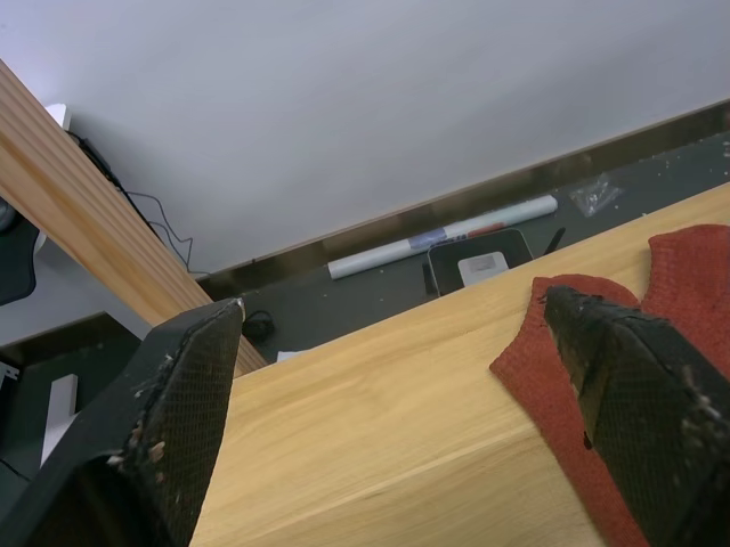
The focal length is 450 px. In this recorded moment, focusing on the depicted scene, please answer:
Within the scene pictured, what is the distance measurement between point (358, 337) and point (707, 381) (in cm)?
27.7

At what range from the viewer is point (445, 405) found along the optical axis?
0.287 meters

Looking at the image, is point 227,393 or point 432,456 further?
point 432,456

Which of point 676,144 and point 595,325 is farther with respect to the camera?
point 676,144

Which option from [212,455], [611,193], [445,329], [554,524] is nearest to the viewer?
[212,455]

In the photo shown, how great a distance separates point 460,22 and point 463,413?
2.631 feet

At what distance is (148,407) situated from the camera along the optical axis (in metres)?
0.060

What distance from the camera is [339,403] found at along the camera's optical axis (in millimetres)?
306

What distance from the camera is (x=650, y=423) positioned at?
7.0cm

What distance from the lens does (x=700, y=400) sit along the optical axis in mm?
61

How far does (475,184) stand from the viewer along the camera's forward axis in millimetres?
1145

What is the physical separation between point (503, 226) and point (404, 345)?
938 millimetres

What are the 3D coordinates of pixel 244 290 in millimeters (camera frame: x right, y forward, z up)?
(-327, 1239, -53)

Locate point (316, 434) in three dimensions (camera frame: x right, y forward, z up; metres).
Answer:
(-0.031, 0.297, -0.109)

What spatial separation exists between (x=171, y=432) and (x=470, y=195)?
1166mm

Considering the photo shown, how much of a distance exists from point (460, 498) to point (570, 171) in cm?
111.3

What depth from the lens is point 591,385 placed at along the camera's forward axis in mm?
86

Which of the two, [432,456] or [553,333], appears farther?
[432,456]

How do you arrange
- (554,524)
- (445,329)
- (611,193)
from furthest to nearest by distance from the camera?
(611,193) → (445,329) → (554,524)

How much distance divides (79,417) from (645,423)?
0.084 m

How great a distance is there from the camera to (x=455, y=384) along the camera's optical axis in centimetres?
29.2

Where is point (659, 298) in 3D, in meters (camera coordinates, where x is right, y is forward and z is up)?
(0.190, 0.286, -0.018)

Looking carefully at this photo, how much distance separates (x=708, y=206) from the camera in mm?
326
